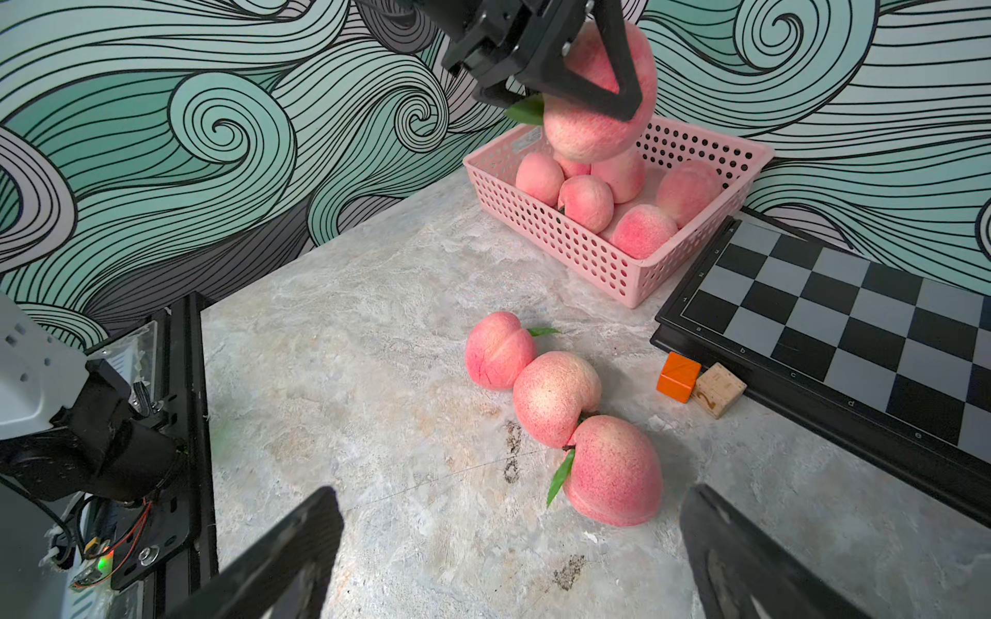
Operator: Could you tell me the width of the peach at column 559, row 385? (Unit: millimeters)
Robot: About 77 millimeters
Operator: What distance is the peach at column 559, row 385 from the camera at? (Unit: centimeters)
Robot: About 29.4 centimeters
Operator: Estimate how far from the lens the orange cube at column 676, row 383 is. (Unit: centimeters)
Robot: About 32.5 centimeters
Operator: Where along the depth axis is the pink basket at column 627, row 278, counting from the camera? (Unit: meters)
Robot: About 0.379 meters
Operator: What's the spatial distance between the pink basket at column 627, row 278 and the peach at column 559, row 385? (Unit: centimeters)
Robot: About 15.2 centimeters
